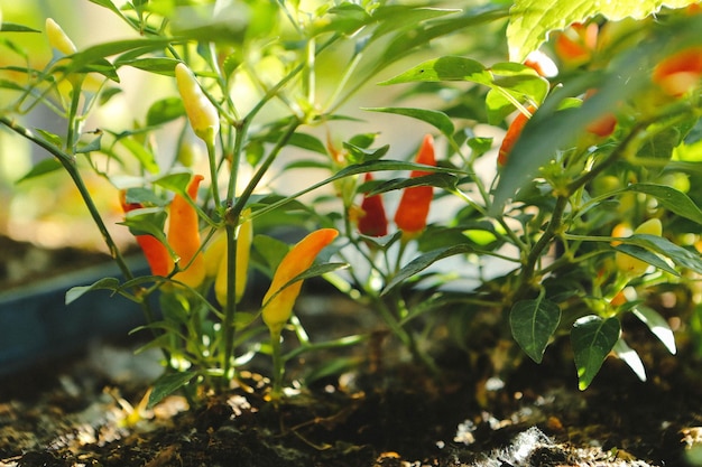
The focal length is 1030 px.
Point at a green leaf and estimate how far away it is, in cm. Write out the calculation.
Pixel: (444, 72)
Opposite edges: (379, 83), (487, 69)
Size in pixels = √((487 - 379)² + (83 - 69)²) = 109 px
Physical size ≈ 3.9 cm
Depth = focal length · physical size / size in pixels = 1030 · 3.9 / 109 = 36.9 cm
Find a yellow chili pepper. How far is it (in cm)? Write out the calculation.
Pixel: (186, 236)
Opposite edges: (190, 286), (193, 177)
Size in pixels = √((193 - 190)² + (286 - 177)²) = 109 px
Physical size ≈ 4.4 cm
Depth = focal length · physical size / size in pixels = 1030 · 4.4 / 109 = 41.6 cm
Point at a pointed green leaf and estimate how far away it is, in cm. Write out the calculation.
Pixel: (425, 263)
Opposite edges: (380, 293), (465, 243)
Size in pixels = √((465 - 380)² + (293 - 243)²) = 99 px
Physical size ≈ 3.7 cm
Depth = focal length · physical size / size in pixels = 1030 · 3.7 / 99 = 38.5 cm
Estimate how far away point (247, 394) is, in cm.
44.4
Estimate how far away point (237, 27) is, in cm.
30.1
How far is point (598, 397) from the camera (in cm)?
46.9
